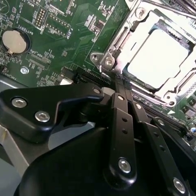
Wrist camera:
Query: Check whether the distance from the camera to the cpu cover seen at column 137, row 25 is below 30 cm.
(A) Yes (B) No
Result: A
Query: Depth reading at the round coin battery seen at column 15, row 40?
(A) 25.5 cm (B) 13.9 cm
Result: B
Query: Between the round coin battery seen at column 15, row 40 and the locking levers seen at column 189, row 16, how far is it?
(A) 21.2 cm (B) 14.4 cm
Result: B
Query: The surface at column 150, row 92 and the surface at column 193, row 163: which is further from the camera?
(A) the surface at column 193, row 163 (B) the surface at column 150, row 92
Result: B
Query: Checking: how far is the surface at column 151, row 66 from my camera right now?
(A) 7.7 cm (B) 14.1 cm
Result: B
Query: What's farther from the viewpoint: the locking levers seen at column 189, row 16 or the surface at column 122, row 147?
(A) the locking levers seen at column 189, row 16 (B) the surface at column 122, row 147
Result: A
